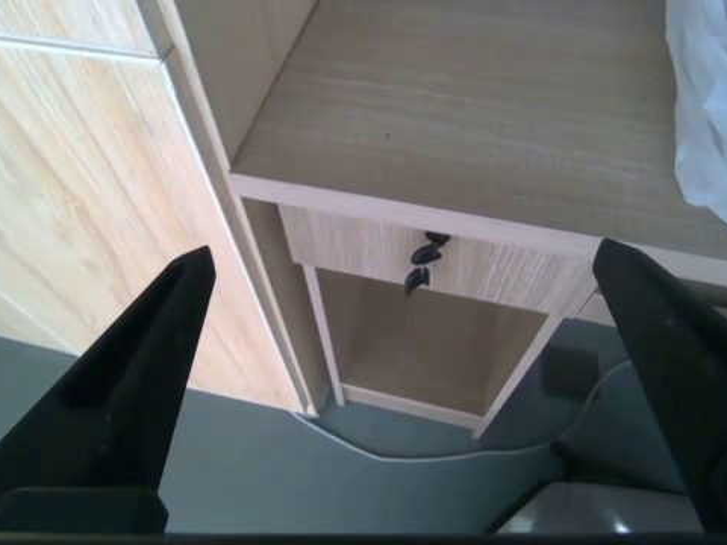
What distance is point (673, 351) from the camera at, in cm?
Around 9.9 cm
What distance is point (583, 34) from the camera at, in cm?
Around 49.5 cm
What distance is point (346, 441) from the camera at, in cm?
Around 97.9 cm
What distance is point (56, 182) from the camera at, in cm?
Around 44.2 cm
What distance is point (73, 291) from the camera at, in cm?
Around 65.2 cm
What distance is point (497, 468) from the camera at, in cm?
Around 93.9 cm
